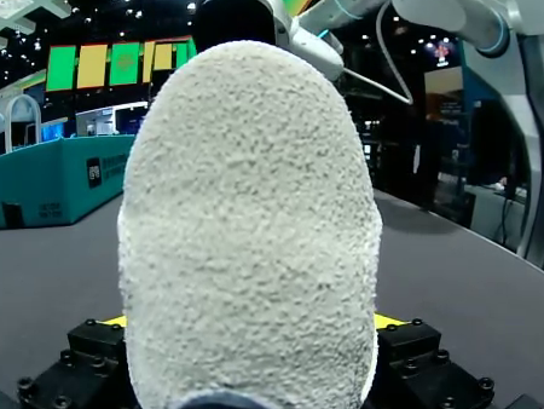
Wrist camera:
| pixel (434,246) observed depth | 26 centimeters |
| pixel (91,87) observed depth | 371 centimeters |
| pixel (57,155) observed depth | 29 centimeters |
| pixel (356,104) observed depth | 252 centimeters |
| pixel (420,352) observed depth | 6 centimeters |
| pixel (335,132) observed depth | 6 centimeters |
